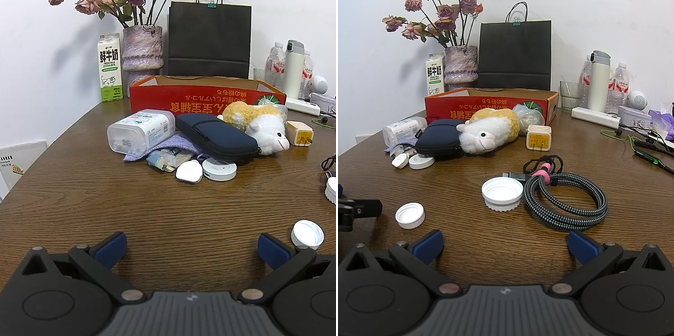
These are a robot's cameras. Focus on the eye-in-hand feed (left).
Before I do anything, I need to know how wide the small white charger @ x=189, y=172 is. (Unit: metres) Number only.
0.028
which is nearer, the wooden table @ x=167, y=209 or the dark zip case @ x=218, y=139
wooden table
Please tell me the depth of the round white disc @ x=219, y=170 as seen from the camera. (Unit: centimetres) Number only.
23.3
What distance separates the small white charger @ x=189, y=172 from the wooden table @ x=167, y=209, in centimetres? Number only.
5.2
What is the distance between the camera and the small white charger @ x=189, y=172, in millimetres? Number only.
222
